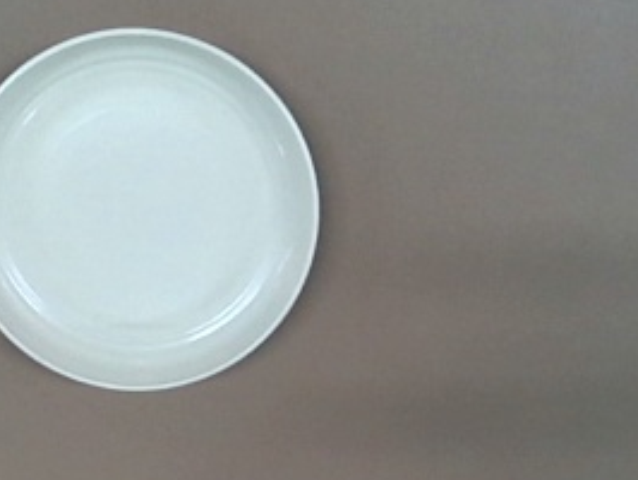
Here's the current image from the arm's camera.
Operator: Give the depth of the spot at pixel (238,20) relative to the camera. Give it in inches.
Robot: approx. 20.1 in
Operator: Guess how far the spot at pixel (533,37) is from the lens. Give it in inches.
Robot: approx. 21.1 in
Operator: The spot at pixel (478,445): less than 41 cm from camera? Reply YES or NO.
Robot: NO
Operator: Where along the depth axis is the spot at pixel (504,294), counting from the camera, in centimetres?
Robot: approx. 56.5 cm
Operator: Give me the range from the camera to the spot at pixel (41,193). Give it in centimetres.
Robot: approx. 50.9 cm
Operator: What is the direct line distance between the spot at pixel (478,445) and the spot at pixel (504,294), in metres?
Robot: approx. 0.097 m
